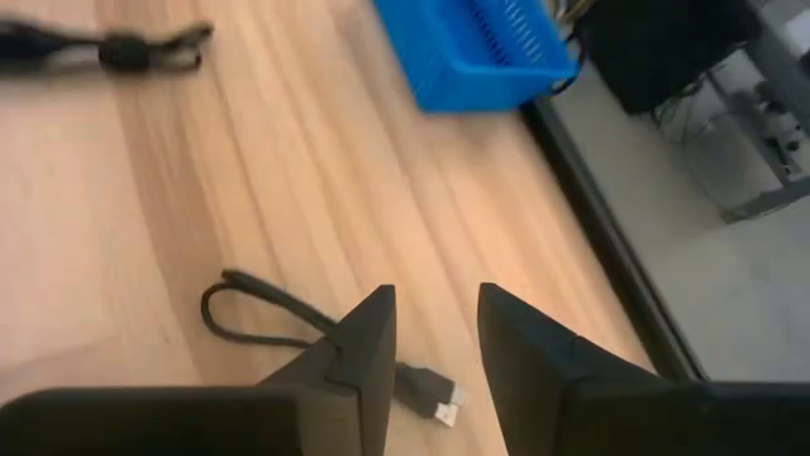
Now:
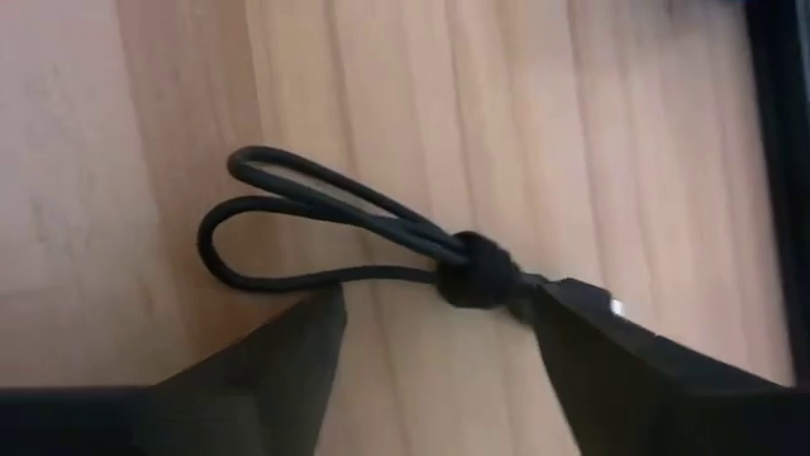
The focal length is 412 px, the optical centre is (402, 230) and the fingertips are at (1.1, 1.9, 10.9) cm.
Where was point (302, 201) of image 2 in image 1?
[257, 292]
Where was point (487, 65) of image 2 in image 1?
[346, 195]
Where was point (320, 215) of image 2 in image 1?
[266, 298]
